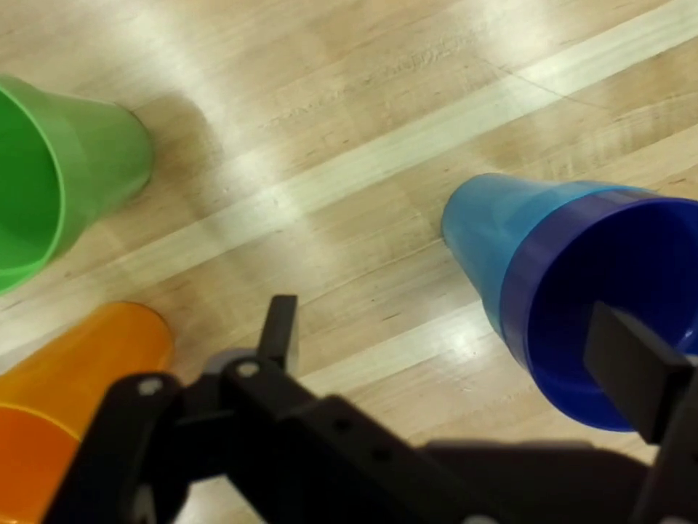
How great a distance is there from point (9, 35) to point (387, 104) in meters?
0.23

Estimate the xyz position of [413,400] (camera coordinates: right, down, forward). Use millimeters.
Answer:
(48, 103, 395)

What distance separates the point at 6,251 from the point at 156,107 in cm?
13.2

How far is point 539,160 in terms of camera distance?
351mm

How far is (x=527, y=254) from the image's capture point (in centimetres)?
20.4

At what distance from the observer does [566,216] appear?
200mm

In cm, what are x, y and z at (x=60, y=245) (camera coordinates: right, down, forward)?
(-11.1, -0.6, 20.6)

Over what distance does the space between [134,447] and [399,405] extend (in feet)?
1.06

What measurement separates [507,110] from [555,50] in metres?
0.04

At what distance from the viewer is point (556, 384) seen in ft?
0.70

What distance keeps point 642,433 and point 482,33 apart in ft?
0.88

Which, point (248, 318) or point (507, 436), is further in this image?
point (507, 436)

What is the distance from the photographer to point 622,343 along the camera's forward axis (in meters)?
0.14

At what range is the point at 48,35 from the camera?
12.45 inches

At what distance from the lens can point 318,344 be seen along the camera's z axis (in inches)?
14.93

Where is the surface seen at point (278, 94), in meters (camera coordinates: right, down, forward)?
(-0.044, -0.104, 0.332)

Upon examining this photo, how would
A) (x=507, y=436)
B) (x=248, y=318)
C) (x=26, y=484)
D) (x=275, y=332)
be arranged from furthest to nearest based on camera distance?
(x=507, y=436), (x=248, y=318), (x=26, y=484), (x=275, y=332)

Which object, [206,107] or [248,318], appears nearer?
[206,107]

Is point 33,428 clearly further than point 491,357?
No

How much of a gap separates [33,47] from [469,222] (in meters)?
0.28

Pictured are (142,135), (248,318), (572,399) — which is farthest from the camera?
(248,318)

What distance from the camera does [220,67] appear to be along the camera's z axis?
0.33 metres

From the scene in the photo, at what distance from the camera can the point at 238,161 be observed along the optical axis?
34.2 centimetres
